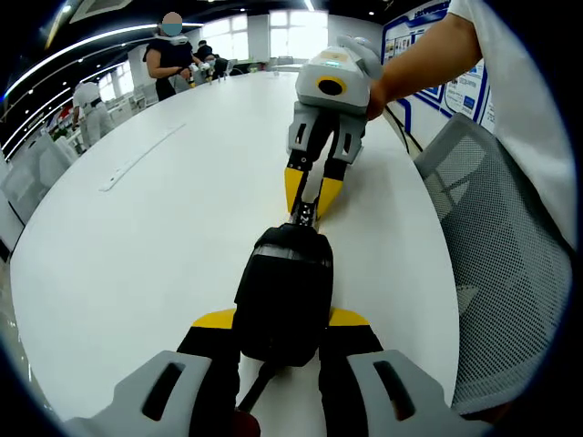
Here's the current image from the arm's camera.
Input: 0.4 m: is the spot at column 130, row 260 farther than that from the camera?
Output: No.
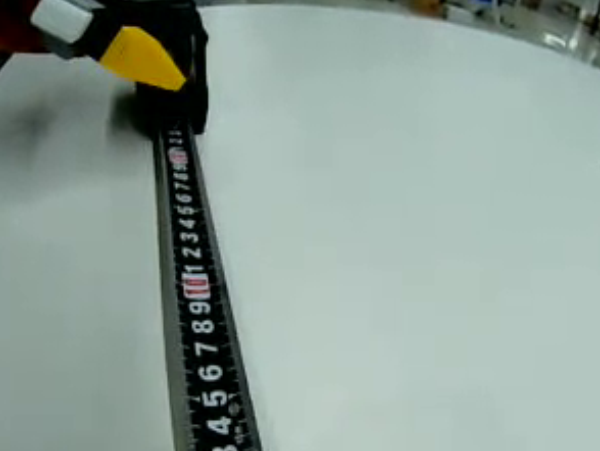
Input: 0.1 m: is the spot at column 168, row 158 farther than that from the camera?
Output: Yes.
